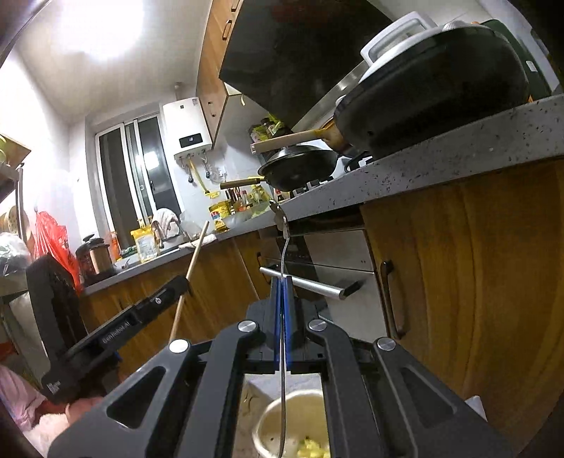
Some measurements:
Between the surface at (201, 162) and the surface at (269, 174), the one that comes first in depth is the surface at (269, 174).
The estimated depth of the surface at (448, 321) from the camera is 0.21 metres.
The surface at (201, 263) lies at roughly 1.21 metres from the camera.
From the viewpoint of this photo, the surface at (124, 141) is 1.61 metres away.
